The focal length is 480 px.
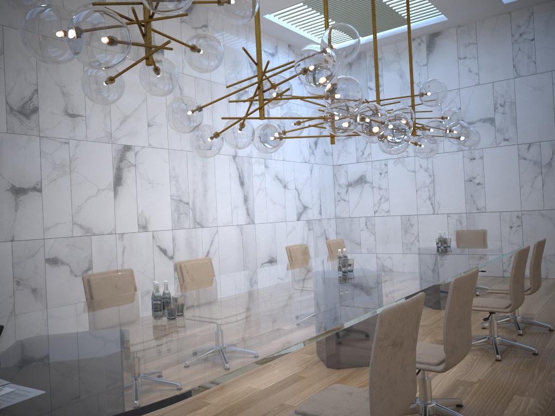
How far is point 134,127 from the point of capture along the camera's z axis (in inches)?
274

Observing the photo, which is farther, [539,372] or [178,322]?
[539,372]

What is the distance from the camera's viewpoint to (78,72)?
6.29 meters

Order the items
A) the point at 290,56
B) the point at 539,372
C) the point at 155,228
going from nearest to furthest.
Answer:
1. the point at 539,372
2. the point at 155,228
3. the point at 290,56

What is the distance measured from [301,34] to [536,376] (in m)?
7.74

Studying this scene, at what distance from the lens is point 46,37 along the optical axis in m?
2.25

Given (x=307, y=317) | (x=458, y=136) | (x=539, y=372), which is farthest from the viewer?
(x=458, y=136)

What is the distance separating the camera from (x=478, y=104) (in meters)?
9.43

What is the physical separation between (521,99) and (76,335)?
8975 mm

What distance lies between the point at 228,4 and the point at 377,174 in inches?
318

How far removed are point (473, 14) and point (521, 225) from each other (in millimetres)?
4079

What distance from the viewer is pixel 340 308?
9.39 feet

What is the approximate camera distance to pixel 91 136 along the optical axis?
252 inches

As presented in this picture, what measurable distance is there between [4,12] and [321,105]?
3948mm

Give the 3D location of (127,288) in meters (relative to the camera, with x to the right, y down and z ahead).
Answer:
(-1.31, 0.70, 4.20)

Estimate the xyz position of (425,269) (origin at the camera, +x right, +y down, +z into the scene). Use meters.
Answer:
(1.37, 0.57, 4.45)

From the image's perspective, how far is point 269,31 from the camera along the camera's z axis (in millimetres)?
9430

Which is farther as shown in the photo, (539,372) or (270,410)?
(539,372)

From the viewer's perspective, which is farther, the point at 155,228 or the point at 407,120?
the point at 155,228

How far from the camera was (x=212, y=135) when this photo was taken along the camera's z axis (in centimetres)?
394

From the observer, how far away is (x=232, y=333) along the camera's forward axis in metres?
2.37

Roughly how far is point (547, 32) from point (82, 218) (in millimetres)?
8481

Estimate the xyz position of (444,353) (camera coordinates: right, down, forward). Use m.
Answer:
(1.08, 0.94, 3.11)
